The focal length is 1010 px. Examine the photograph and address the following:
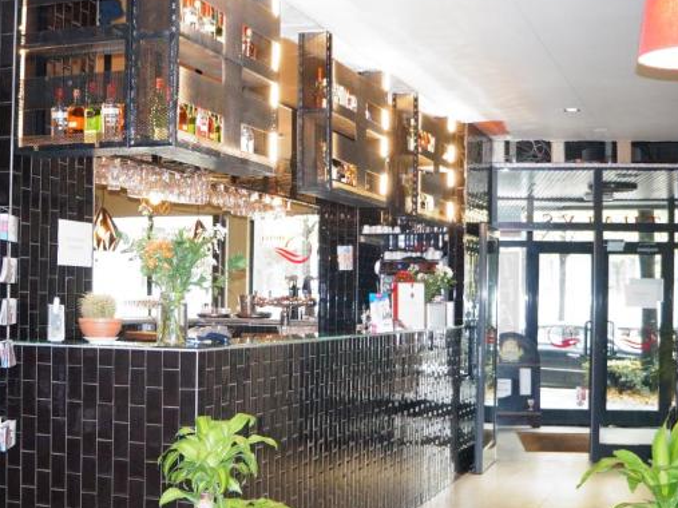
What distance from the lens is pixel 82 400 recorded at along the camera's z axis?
177 inches

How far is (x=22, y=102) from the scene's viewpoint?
4.77 metres

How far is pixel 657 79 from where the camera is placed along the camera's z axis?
25.3 ft

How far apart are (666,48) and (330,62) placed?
3.81 meters

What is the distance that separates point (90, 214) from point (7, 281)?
0.92 metres

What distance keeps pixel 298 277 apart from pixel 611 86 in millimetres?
6098

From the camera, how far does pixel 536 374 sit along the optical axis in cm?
1121

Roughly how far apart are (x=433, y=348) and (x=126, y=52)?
162 inches

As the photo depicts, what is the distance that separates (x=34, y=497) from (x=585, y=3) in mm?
4080

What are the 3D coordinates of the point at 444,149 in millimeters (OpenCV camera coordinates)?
(908, -905, 8947)

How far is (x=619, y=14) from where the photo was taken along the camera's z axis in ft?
20.4

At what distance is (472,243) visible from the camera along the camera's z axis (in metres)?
9.55

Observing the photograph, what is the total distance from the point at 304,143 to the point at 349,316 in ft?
7.97

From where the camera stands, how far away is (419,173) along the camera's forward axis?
27.3 ft

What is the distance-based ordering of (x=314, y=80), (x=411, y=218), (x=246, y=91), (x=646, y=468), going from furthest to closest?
(x=411, y=218), (x=314, y=80), (x=246, y=91), (x=646, y=468)

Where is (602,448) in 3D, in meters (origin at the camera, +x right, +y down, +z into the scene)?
(2.55, 1.90, 9.98)

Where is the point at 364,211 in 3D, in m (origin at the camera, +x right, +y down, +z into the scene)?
(0.21, -0.35, 8.66)

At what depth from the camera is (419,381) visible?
24.6 feet

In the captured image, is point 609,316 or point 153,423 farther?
point 609,316

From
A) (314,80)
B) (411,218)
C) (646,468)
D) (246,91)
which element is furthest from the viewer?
(411,218)

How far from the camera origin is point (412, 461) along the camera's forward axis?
24.0 feet

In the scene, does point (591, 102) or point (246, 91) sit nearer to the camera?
point (246, 91)

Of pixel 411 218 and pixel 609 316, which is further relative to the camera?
pixel 609 316
